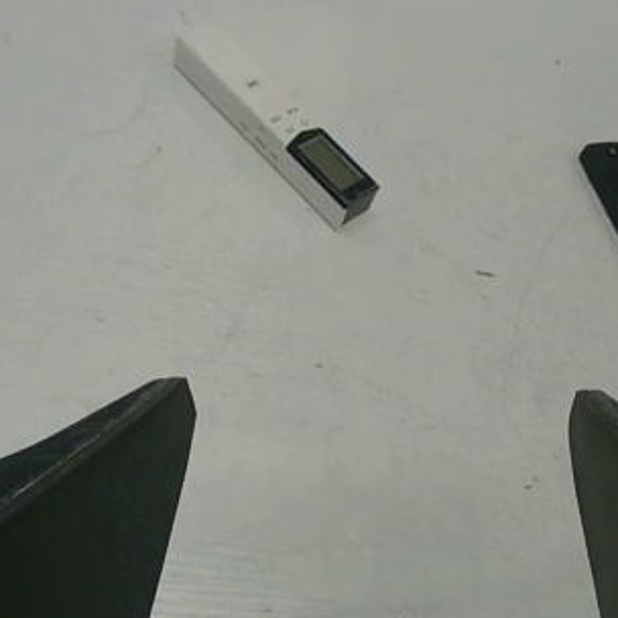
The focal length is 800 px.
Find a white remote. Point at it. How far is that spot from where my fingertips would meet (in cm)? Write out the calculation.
Where the fingertips would meet: pixel (377, 404), depth: about 14.9 cm
White remote: pixel (293, 141), depth: about 44.8 cm
Ahead = object depth - fingertip depth = 44.8 - 14.9 = 29.9 cm
Right of the fingertips: about -5.7 cm
Down from the fingertips: about -11.3 cm
Total distance = sqrt(ahead^2 + right^2 + down^2) = sqrt(29.9^2 + (-5.7)^2 + (-11.3)^2) = 32.5 cm
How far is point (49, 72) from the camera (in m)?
0.454
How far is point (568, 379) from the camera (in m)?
0.458
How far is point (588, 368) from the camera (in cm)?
46.5
